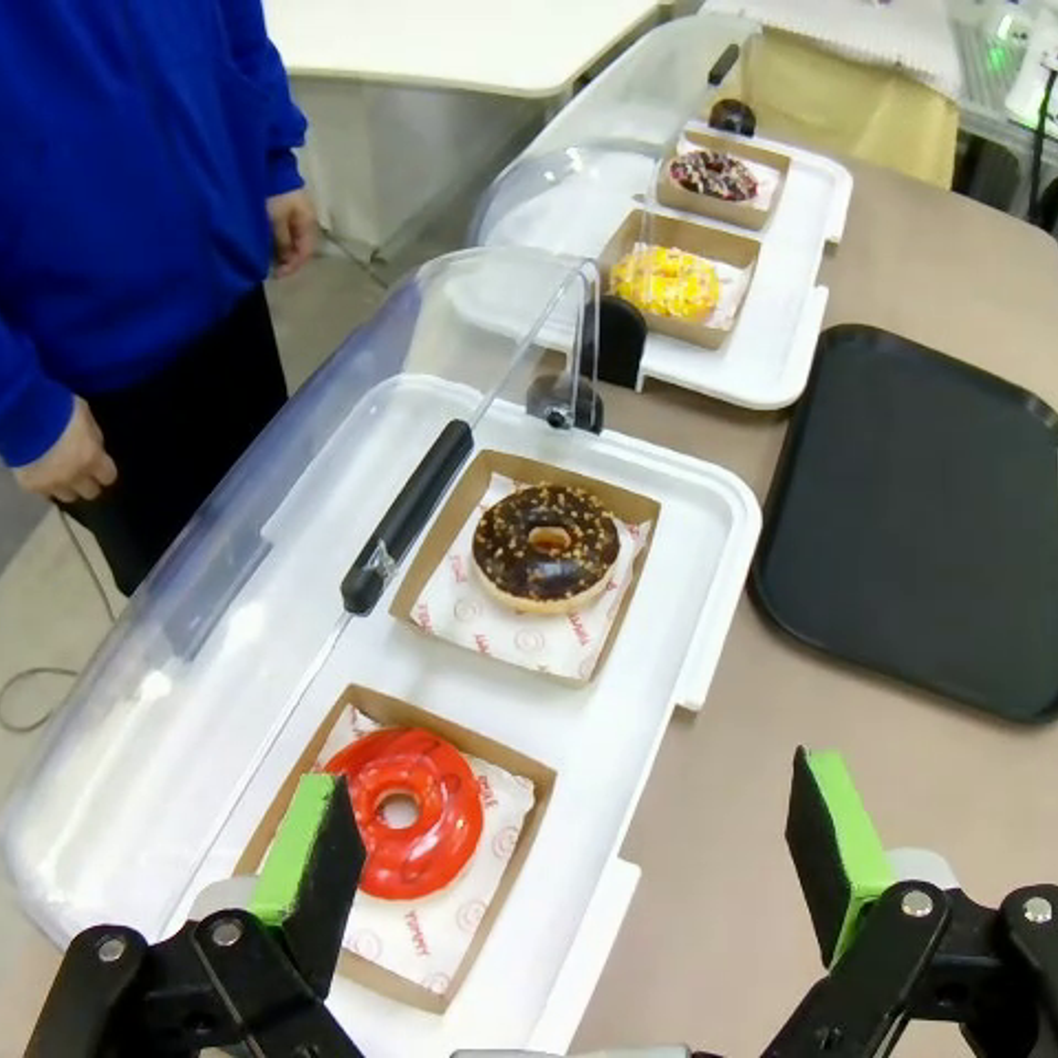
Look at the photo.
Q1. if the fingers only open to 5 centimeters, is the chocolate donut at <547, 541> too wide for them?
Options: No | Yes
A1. Yes

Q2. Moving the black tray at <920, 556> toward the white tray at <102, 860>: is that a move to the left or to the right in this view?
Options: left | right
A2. left

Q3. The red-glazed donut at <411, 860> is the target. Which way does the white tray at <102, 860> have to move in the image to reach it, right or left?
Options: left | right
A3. right

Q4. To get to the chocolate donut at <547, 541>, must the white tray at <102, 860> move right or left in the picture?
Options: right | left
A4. right

